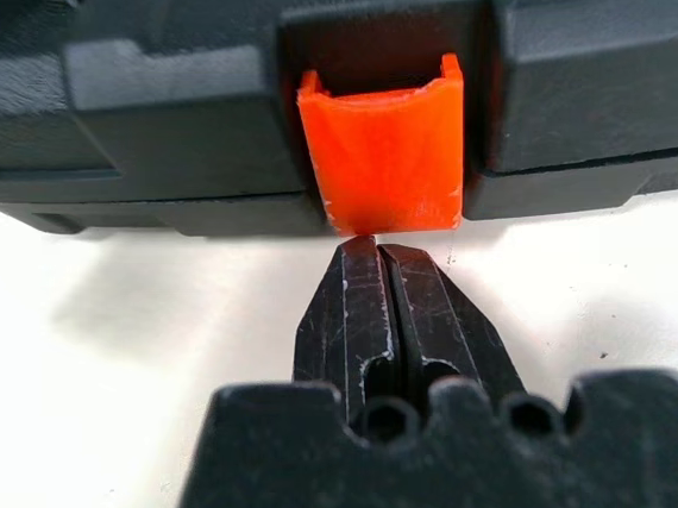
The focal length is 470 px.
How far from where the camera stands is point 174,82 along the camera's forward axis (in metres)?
0.071

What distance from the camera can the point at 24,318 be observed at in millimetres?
132

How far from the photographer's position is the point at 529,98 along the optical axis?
69 millimetres

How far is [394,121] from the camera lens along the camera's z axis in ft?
0.241

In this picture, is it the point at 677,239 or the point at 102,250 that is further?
the point at 102,250

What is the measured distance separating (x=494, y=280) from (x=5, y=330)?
0.132 m

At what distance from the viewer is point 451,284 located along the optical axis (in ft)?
0.334

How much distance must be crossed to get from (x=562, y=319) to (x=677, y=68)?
5.3cm

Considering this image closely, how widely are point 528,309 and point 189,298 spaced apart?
0.275 ft

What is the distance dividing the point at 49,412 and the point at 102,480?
0.079ft

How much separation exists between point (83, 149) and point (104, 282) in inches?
2.31

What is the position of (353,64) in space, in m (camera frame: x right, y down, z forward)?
(0.002, -0.030, 0.075)

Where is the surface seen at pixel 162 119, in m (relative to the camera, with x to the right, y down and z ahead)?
(-0.028, -0.021, 0.075)

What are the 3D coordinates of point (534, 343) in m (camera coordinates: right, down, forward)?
(0.040, 0.018, 0.097)

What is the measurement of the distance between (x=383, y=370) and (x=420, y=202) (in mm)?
35

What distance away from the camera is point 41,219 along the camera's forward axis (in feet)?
0.362

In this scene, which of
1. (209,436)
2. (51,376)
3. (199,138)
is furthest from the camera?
(51,376)

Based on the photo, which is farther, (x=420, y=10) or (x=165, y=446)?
(x=165, y=446)

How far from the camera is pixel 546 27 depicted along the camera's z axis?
6.3cm

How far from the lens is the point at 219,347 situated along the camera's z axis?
118 mm

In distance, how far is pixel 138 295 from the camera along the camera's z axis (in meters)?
0.129

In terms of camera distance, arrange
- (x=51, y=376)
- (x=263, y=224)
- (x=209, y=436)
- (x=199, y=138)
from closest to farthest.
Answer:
(x=209, y=436) → (x=199, y=138) → (x=263, y=224) → (x=51, y=376)

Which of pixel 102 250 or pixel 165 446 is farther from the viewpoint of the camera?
pixel 102 250
